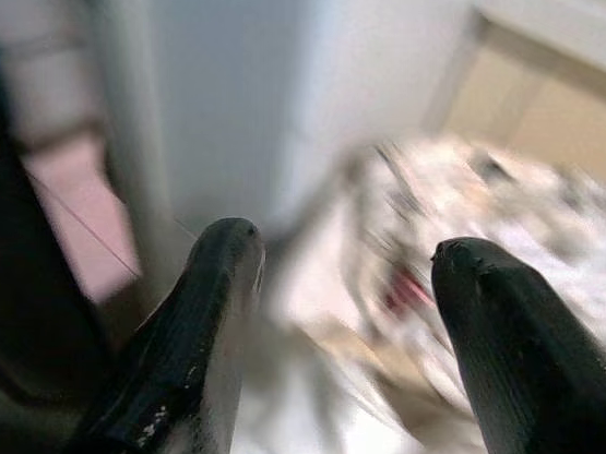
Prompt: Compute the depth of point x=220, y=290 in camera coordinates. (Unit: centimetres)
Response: 7.2 centimetres.

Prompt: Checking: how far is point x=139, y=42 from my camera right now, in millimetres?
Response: 268 millimetres.

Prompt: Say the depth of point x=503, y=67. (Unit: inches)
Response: 14.9 inches.

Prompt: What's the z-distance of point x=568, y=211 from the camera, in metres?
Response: 0.287 metres.

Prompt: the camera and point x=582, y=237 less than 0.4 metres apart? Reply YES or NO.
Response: YES.

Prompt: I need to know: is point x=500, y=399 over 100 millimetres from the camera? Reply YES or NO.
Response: NO.

